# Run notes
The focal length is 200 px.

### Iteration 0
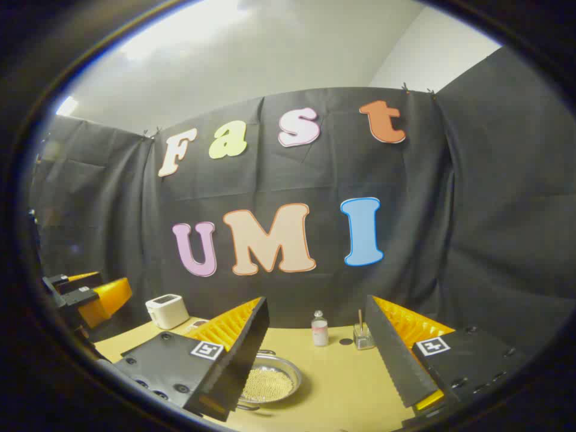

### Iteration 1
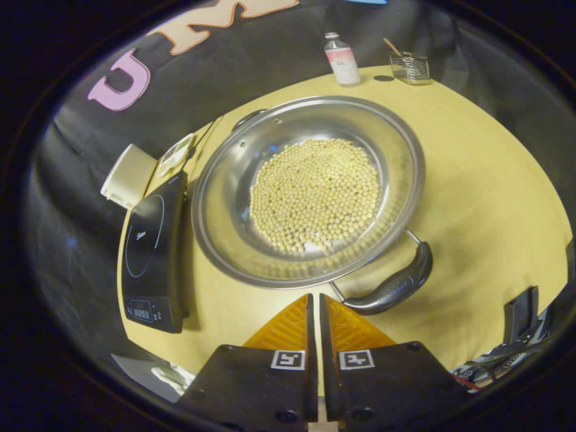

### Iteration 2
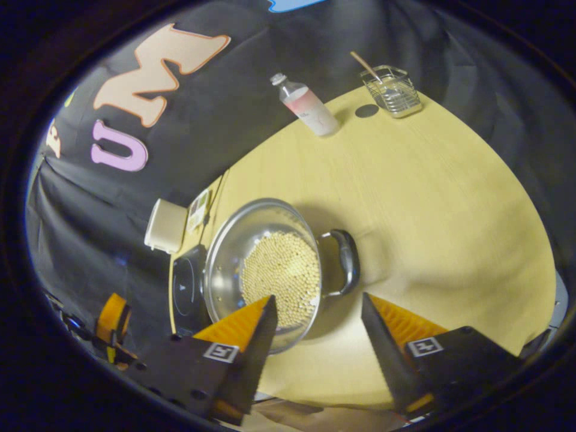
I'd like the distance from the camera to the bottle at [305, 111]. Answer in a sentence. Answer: I'd estimate 0.323 m.
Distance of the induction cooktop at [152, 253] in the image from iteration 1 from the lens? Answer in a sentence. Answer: The induction cooktop at [152, 253] in the image from iteration 1 sits about 0.290 m away.
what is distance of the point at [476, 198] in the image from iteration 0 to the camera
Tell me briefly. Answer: Approximately 0.487 m.
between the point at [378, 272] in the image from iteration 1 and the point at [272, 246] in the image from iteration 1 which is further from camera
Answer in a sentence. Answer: I think the point at [272, 246] in the image from iteration 1.
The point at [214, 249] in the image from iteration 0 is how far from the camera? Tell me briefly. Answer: Somewhere near 0.856 m.
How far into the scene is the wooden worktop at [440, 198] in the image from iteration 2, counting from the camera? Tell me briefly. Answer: Roughly 0.190 m.
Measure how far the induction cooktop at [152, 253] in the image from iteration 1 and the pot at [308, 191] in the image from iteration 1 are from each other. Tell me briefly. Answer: Looks like 0.310 m.
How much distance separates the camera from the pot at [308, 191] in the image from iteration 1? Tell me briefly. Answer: 0.259 m or so.
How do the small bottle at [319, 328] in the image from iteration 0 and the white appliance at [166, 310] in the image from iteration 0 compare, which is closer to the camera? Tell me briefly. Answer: Closer: the small bottle
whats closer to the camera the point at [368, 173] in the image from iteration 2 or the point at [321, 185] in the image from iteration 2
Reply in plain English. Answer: Should be the point at [368, 173] in the image from iteration 2.
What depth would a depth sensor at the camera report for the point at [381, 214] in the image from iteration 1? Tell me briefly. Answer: Maybe 0.197 m.
